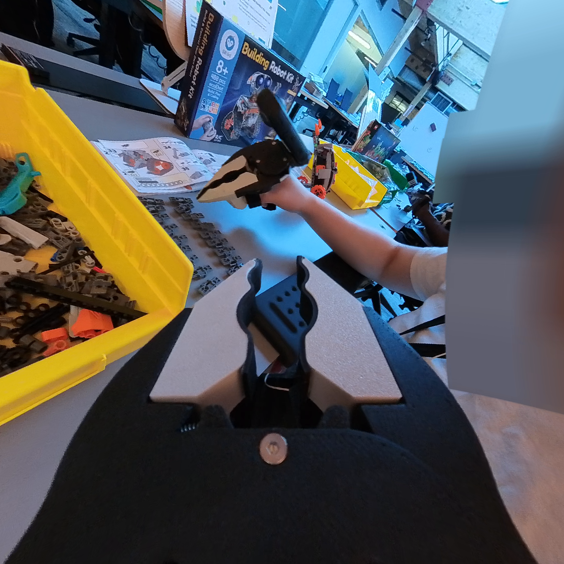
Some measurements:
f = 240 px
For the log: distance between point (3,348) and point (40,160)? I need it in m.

0.211m

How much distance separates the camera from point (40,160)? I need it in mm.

262mm

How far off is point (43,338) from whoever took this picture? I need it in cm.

18.9cm

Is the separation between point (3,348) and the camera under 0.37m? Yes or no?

Yes

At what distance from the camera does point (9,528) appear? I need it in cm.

13.6cm

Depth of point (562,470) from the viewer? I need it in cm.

18.5cm

